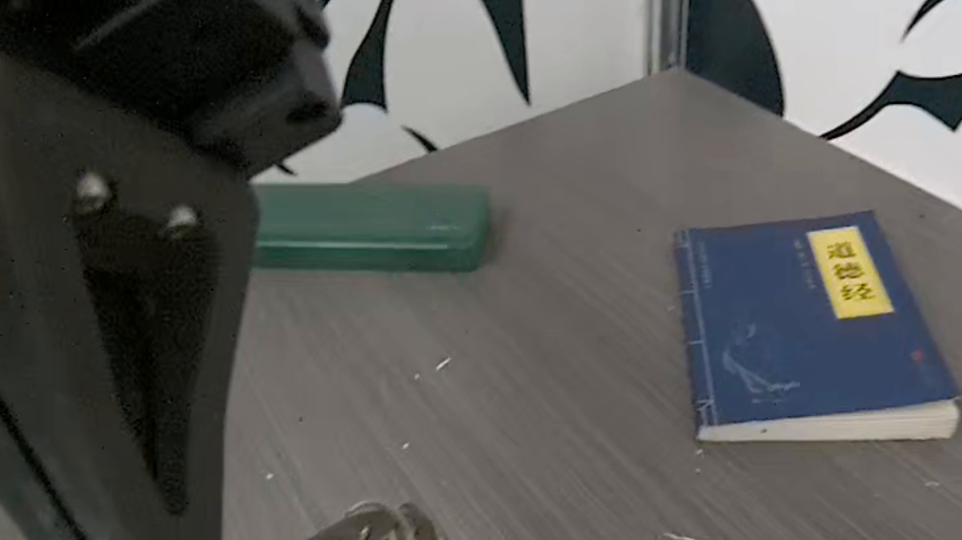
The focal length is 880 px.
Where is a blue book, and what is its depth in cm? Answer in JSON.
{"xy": [816, 362], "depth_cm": 47.8}
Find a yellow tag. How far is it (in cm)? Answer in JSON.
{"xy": [851, 286], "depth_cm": 52.4}
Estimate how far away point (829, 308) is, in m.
0.513
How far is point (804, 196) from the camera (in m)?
0.643
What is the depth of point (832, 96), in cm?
72.3
